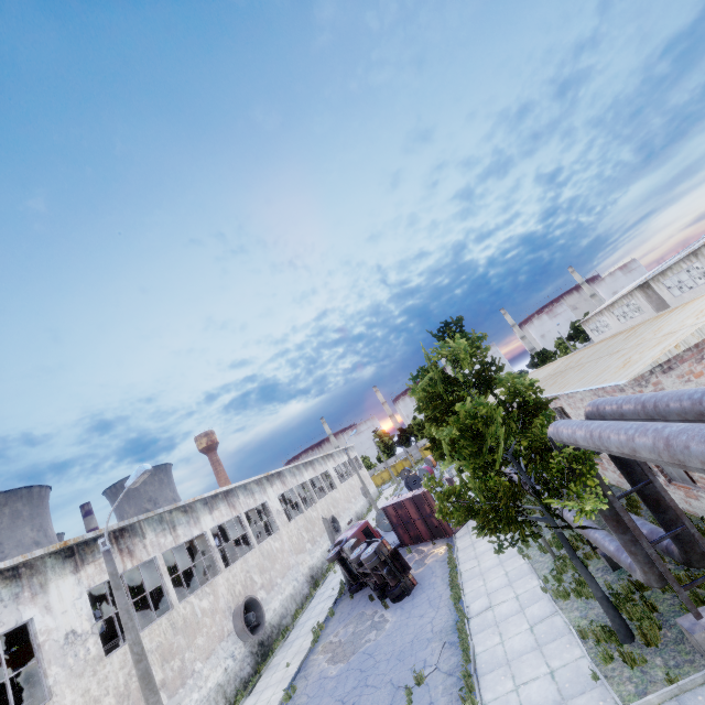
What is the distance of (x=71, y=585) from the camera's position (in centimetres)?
1396

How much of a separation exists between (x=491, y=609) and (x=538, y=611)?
6.81ft

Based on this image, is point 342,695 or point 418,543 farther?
point 418,543

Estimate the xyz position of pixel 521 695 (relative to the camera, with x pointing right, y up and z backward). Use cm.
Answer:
(429, -871, -895)

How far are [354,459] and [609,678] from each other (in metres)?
54.8

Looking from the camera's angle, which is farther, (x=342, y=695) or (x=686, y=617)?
(x=342, y=695)

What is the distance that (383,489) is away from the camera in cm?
6650

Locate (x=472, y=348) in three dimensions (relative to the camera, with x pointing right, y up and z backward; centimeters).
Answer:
(360, 12, -1062)

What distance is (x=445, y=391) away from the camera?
11.1m

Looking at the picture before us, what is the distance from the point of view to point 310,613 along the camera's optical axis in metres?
23.9

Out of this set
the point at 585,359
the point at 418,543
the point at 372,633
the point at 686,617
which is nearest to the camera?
the point at 686,617

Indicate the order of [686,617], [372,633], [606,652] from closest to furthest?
[686,617], [606,652], [372,633]

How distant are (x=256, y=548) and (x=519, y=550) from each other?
58.6ft

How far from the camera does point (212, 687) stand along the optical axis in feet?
54.7

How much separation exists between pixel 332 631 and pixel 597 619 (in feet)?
47.0

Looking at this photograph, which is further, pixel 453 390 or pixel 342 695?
pixel 342 695

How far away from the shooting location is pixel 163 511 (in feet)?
63.4

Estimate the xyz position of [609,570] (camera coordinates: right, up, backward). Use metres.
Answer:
(8.40, -7.10, -11.51)

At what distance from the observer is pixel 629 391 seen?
11031 millimetres

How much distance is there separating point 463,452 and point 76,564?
53.7 ft

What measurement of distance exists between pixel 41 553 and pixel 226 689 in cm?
1123

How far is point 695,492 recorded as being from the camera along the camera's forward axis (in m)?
10.9

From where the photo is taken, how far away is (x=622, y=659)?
8.18 m
